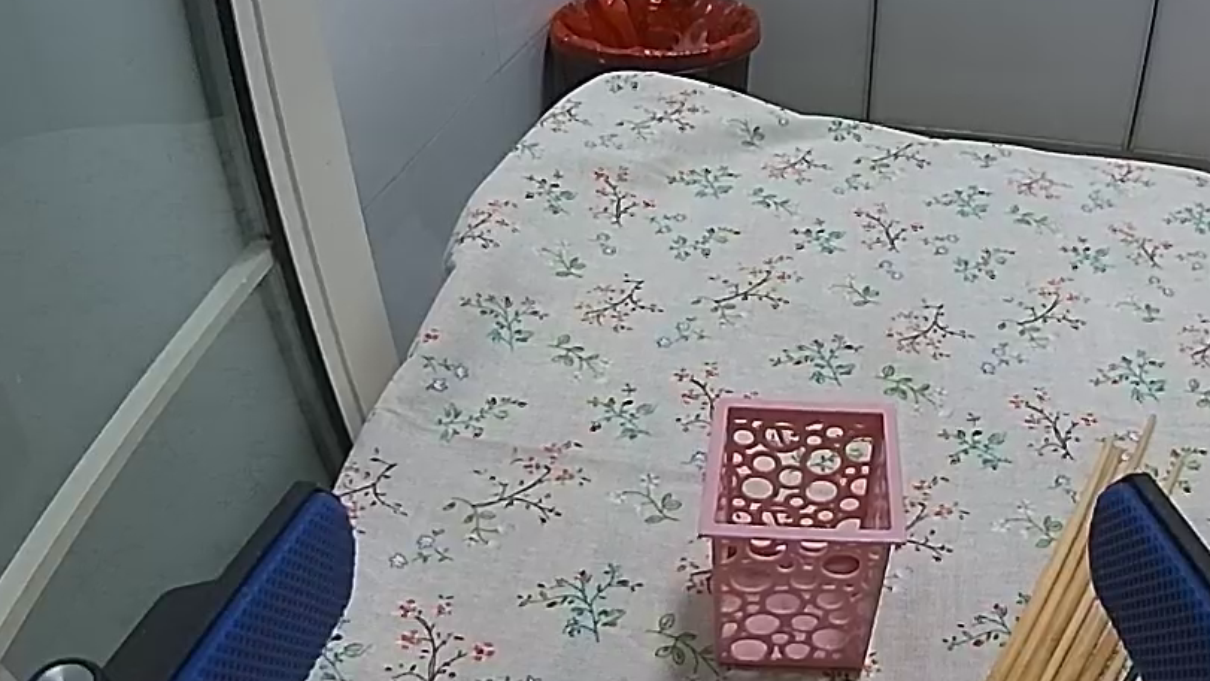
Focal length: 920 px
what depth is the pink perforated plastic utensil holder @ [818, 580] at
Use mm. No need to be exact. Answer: 343mm
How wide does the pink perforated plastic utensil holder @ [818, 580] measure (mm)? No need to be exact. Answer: 77mm
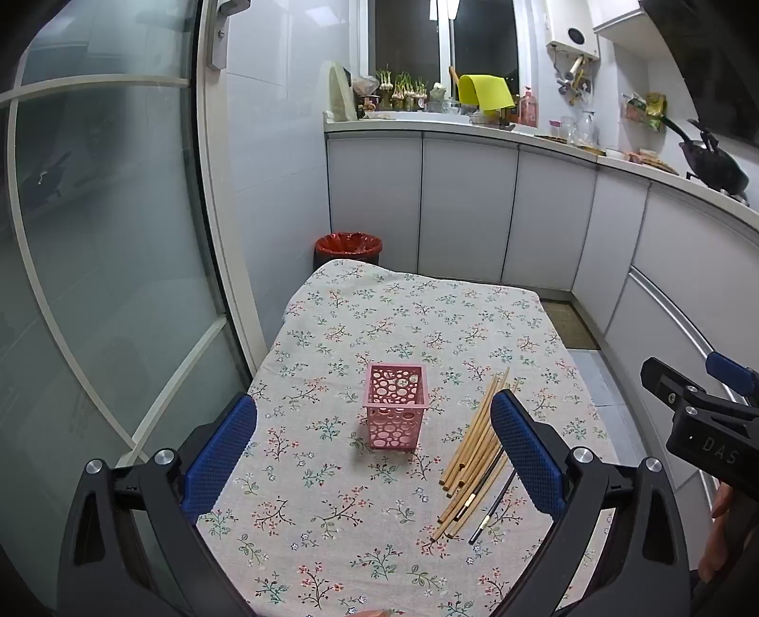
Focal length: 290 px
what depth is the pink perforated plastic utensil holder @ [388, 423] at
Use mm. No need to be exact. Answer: 346mm
